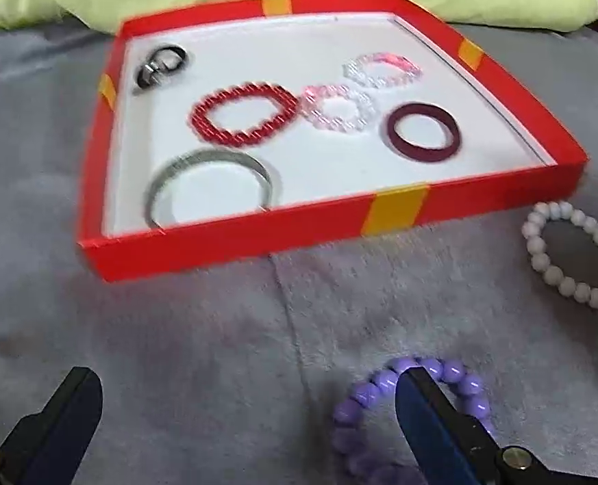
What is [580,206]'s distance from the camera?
212 millimetres

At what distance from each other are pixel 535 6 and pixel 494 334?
1.472 ft

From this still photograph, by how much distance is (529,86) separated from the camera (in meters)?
0.314

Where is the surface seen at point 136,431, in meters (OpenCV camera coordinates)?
(-0.057, 0.068, 0.131)

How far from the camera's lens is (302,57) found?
0.300 m

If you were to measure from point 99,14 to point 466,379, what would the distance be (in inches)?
16.02

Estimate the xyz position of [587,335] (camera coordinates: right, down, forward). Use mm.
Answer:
(137, 41, 159)

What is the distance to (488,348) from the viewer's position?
0.156m

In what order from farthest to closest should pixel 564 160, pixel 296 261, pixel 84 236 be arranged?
pixel 564 160, pixel 296 261, pixel 84 236

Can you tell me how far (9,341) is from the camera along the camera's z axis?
0.485 feet

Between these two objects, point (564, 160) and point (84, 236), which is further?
point (564, 160)

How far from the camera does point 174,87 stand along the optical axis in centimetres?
27.6

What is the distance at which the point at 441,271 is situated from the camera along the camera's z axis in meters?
0.181

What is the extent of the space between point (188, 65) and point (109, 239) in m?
0.197

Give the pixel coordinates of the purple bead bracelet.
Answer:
[382,432]

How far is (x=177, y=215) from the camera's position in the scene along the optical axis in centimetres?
19.7

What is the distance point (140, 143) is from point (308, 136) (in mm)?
100

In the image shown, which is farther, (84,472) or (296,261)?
(296,261)
